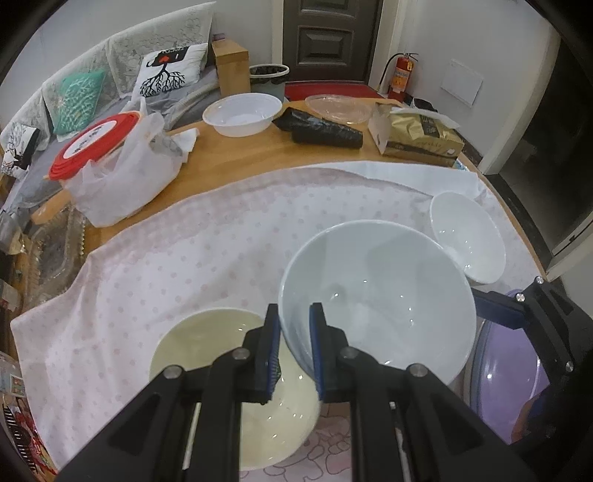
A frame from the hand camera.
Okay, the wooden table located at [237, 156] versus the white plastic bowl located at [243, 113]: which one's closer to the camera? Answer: the wooden table
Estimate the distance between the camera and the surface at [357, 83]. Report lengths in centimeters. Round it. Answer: 166 centimeters
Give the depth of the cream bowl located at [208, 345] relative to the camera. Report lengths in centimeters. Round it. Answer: 15 centimeters
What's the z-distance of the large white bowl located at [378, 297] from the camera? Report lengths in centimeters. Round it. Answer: 16 centimeters
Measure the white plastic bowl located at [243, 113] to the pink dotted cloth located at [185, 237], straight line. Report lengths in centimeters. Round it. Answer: 29 centimeters
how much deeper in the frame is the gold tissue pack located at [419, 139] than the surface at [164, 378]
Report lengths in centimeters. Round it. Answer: 23 centimeters
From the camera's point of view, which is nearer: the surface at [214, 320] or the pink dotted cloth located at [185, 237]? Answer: the surface at [214, 320]
